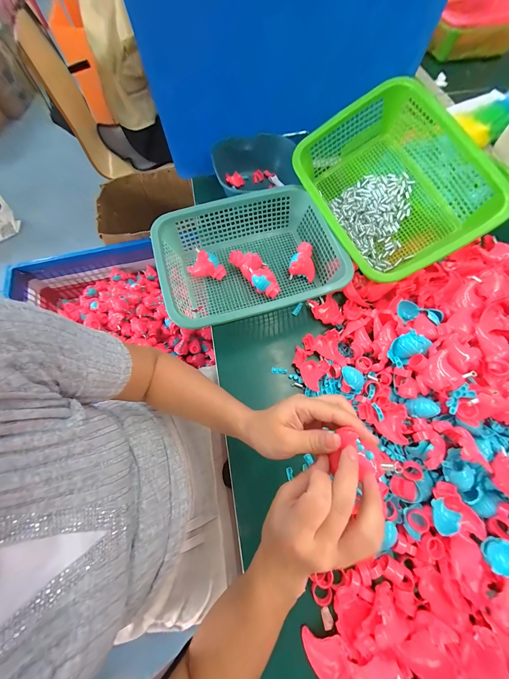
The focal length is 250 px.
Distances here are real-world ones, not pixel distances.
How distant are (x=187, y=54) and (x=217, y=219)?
1.030 feet

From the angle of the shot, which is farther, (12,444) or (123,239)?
(123,239)

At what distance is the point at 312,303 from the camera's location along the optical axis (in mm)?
514

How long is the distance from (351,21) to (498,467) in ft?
2.613

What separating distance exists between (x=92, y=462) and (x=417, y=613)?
0.441 metres

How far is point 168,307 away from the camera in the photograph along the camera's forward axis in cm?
42.0

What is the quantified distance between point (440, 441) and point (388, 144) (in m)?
0.620

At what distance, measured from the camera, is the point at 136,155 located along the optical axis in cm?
106.0

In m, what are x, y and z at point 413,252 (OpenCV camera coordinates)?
(0.332, -0.181, 0.514)

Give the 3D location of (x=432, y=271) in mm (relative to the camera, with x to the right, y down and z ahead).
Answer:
(358, -137, 494)

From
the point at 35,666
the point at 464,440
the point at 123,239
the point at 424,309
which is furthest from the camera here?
the point at 123,239

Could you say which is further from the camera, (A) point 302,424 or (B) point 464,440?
(B) point 464,440

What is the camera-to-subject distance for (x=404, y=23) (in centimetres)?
53.0

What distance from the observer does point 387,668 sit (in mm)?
296

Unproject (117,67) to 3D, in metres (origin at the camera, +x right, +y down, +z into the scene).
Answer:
(-0.452, -0.898, 0.812)

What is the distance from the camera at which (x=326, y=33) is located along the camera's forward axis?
17.49 inches

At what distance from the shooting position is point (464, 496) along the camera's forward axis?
36.1cm

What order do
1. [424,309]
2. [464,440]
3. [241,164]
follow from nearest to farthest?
[464,440] → [424,309] → [241,164]

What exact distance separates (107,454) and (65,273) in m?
1.048

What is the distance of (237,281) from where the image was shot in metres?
0.540

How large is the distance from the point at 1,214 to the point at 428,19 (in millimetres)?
2165

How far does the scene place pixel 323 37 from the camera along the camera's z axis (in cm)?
44.4

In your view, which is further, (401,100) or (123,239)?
(123,239)
